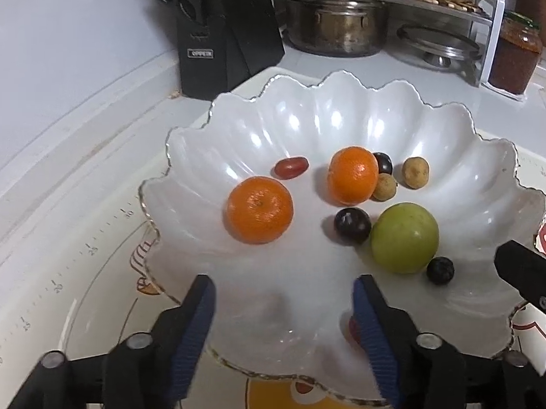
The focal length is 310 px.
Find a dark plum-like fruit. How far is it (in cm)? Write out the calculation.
Pixel: (353, 224)
Edge pixels: (348, 241), (357, 208)
Apparent span = sqrt((357 - 348)**2 + (241 - 208)**2) = 34 px
Real span ~ 2.5 cm
Depth = focal length * real span / apparent span = 310 * 2.5 / 34 = 22.8 cm
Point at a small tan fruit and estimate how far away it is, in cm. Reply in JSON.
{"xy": [415, 167], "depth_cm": 25.2}
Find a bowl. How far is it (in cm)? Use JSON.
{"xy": [282, 293], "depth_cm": 20.5}
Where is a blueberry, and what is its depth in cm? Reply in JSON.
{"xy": [441, 268], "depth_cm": 19.5}
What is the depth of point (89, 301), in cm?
20.8
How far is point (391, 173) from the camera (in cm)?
26.5
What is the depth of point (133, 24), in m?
0.333
